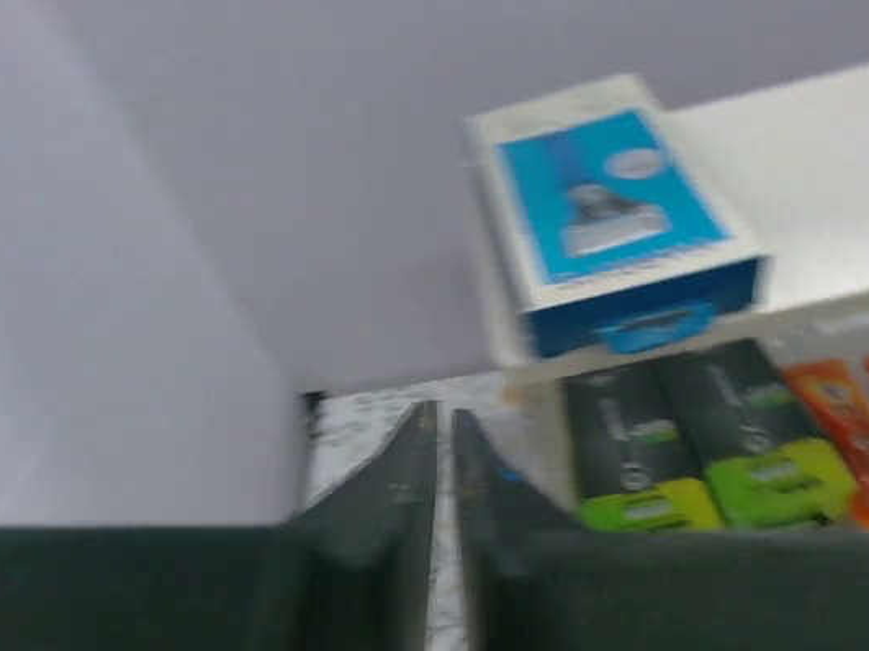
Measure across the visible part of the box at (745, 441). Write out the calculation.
Real size ~ 9.9 cm
Edge pixels: (702, 463), (806, 411)
Size in the image = sqrt((806 - 702)**2 + (463 - 411)**2) = 116 px
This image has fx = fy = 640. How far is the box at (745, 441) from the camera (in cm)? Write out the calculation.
Depth = focal length * real size / size in the image = 640 * 9.9 / 116 = 54.6 cm
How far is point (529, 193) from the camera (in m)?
0.354
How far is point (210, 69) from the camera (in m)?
0.515
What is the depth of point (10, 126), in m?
0.405
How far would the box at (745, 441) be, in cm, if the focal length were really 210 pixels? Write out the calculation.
Depth = focal length * real size / size in the image = 210 * 9.9 / 116 = 17.9 cm
